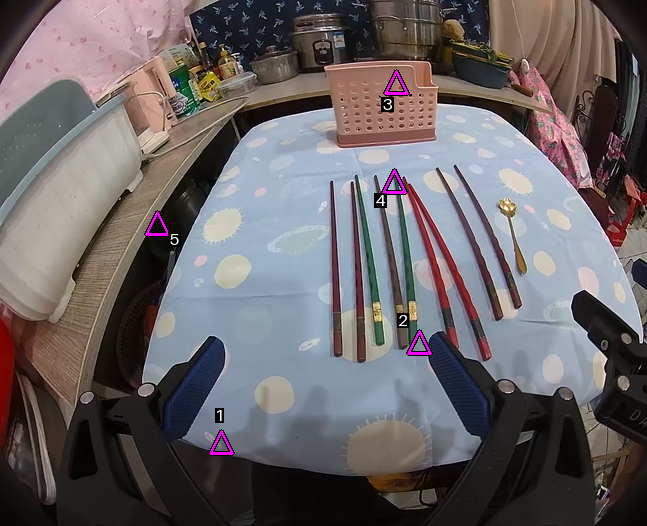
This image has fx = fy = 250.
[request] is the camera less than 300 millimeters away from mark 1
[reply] yes
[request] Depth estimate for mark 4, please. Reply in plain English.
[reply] Roughly 322 millimeters.
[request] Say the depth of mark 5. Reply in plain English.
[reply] Approximately 536 millimeters.
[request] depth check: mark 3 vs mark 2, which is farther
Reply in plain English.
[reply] That's mark 3.
